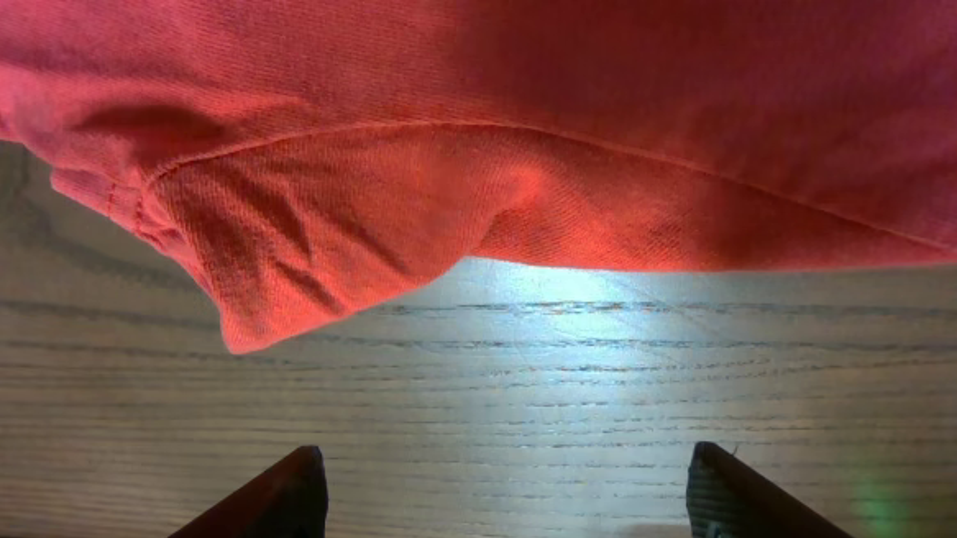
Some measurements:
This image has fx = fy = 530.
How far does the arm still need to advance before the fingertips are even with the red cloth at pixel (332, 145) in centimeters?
3.6 centimetres
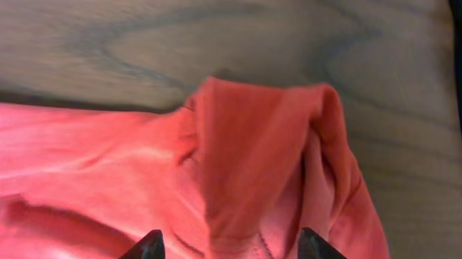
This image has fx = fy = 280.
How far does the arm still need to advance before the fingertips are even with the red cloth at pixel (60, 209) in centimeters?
5.4 centimetres
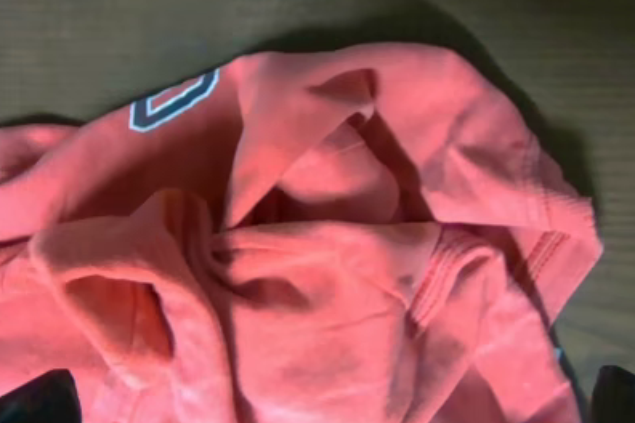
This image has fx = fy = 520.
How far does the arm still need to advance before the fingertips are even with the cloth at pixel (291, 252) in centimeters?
8.5 centimetres
